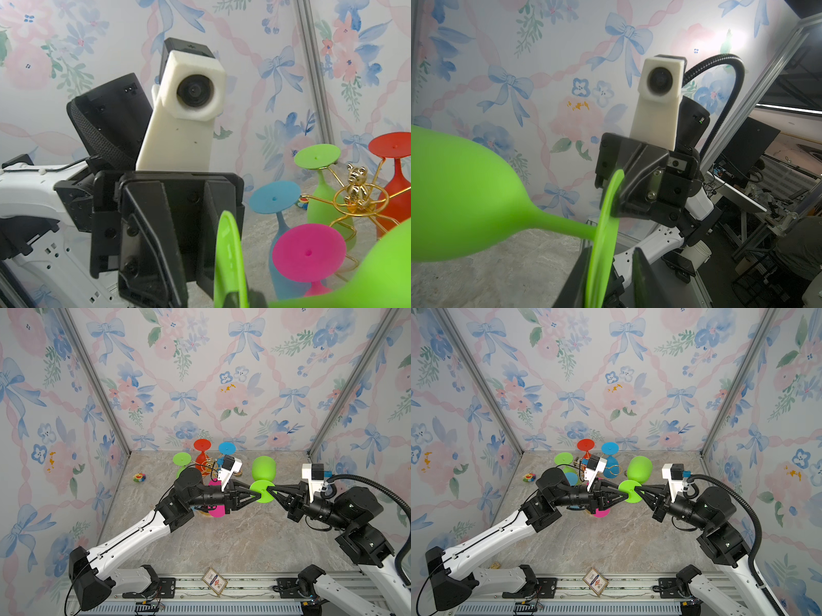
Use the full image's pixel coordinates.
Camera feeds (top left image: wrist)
Pixel (374,93) is at a depth of 71.5 cm.
Pixel (325,20) and pixel (91,48) differ in depth, and the closer of them is pixel (91,48).
Pixel (276,115) appears at a camera distance of 89.0 cm.
Comparing pixel (291,202) with pixel (314,32), the nearer to the camera is pixel (291,202).
From the viewpoint of this photo, pixel (287,82) is 87.6 cm away.
Straight-line distance, pixel (291,202) to pixel (325,20): 65.4 cm.
